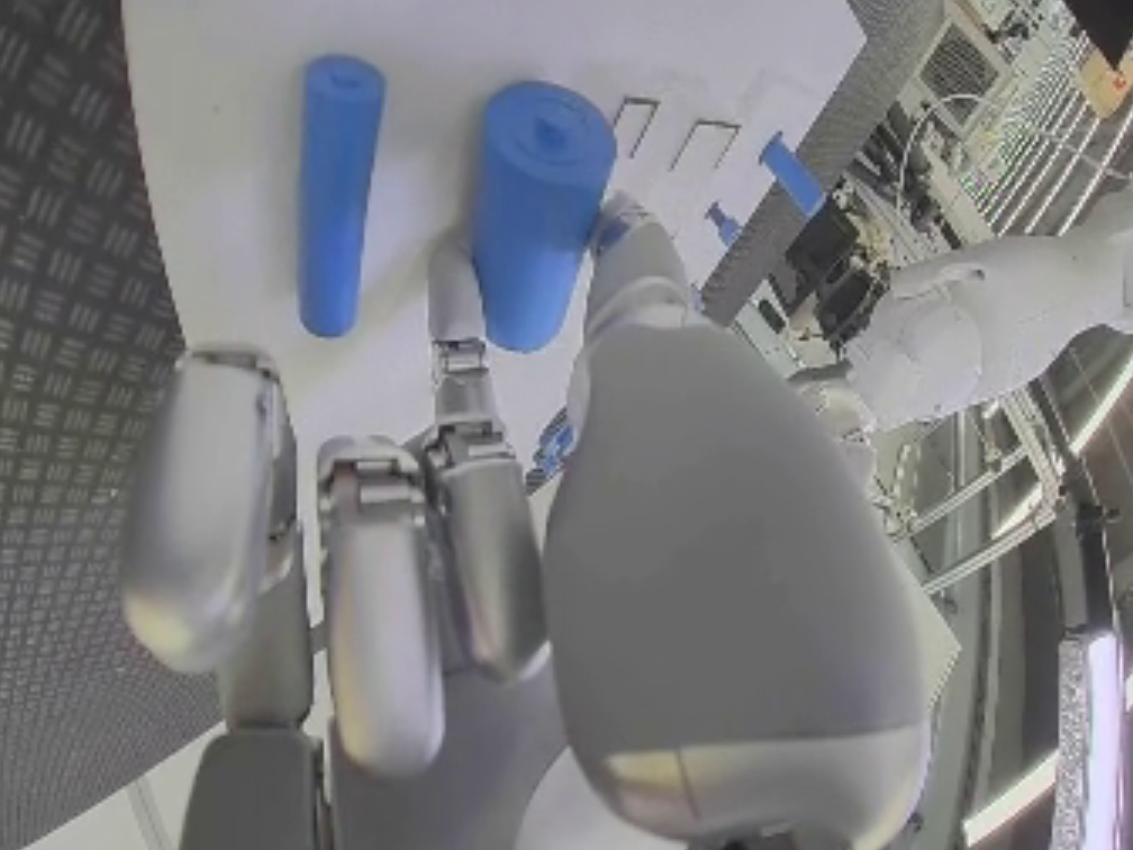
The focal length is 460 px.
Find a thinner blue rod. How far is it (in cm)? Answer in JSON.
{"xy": [338, 190], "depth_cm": 7.3}
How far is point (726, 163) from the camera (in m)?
0.226
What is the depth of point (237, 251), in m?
0.082
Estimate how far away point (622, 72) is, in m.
0.126
